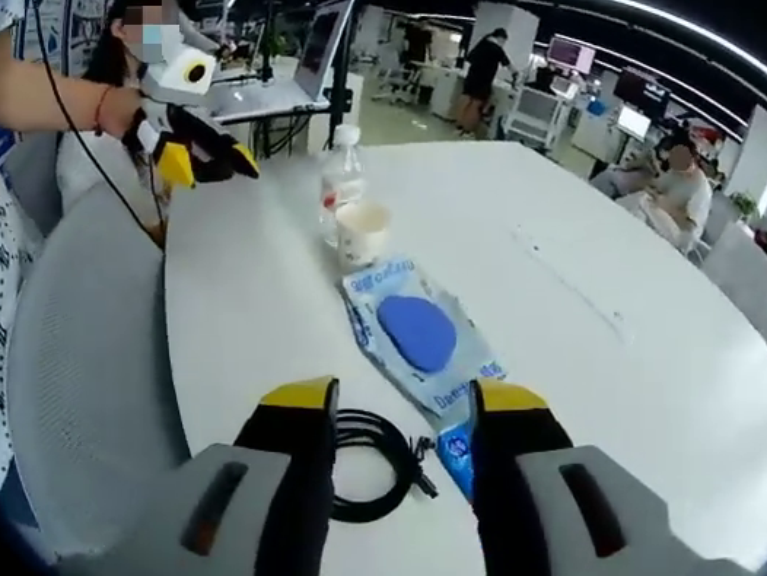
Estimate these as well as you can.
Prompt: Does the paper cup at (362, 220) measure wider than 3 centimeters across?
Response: yes

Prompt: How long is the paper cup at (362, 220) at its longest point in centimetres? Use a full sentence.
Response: Based on the photo, the length of the paper cup at (362, 220) is estimated at 8.8 centimeters.

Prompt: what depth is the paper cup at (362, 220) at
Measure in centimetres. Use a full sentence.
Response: From the lens, the paper cup at (362, 220) is about 37.8 centimeters away.

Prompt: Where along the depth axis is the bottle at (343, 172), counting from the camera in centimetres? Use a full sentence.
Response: The distance from the camera to the bottle at (343, 172) is 38.3 centimeters.

